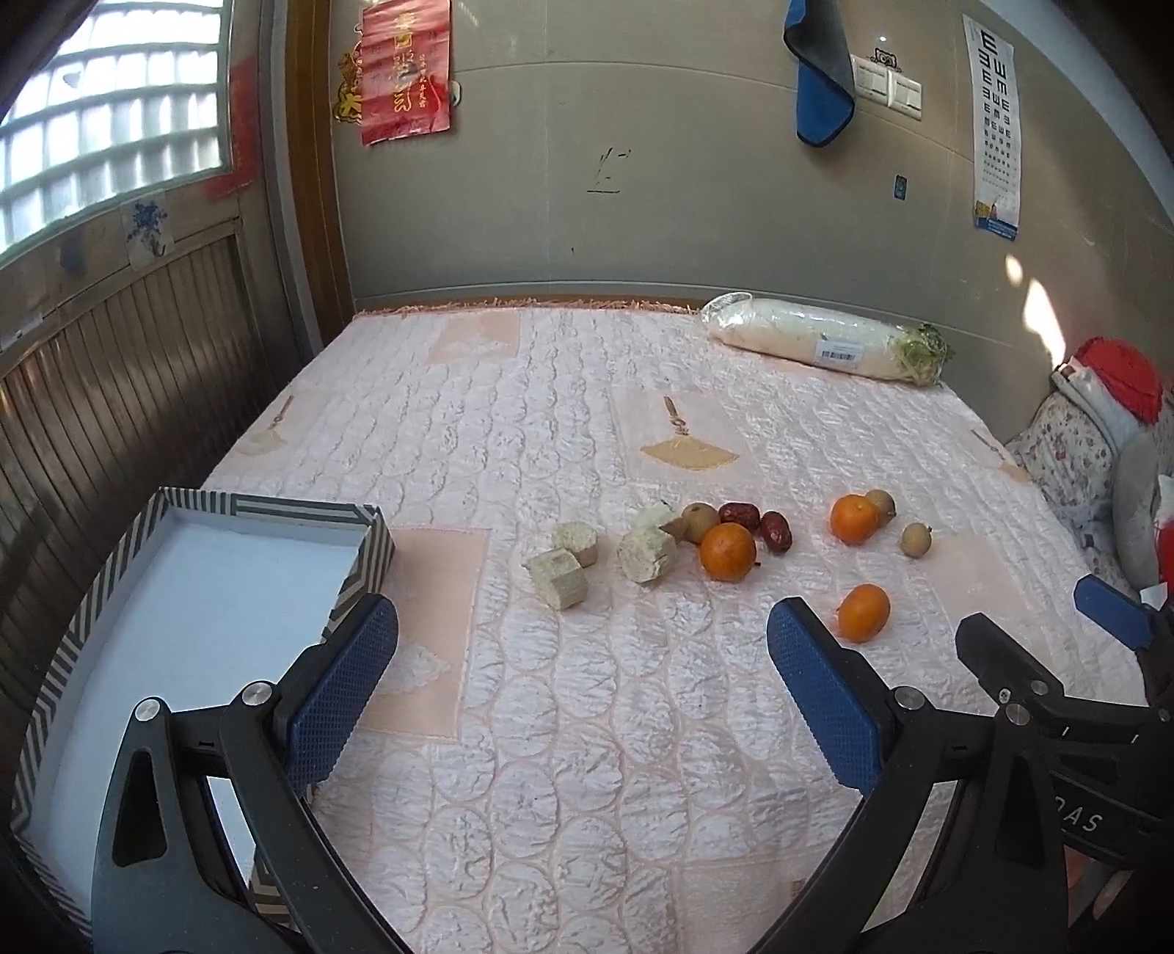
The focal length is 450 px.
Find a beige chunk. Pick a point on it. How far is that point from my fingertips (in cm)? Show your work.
Where the fingertips would meet: pixel (579, 597), depth ≈ 13.1 cm
Beige chunk: pixel (560, 581), depth ≈ 21.8 cm
Forward = object depth - fingertip depth = 21.8 - 13.1 = 8.7 cm
Right of the fingertips ≈ -1.0 cm
Down from the fingertips ≈ 1.5 cm
Distance = √(forward² + right² + down²) = √(8.7² + (-1.0)² + 1.5²) = 8.9 cm
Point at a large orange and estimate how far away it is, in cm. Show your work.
Position in the image: (727, 548)
Edge pixels: (727, 522), (727, 581)
Apparent size = 581 - 522 = 59 px
Physical size ≈ 3.3 cm
Distance from the camera = focal length · physical size / apparent size = 450 · 3.3 / 59 = 25.2 cm
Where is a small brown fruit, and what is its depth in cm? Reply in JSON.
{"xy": [919, 538], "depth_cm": 24.7}
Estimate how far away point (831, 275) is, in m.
0.689
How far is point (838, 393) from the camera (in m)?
0.431
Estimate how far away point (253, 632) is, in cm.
20.4
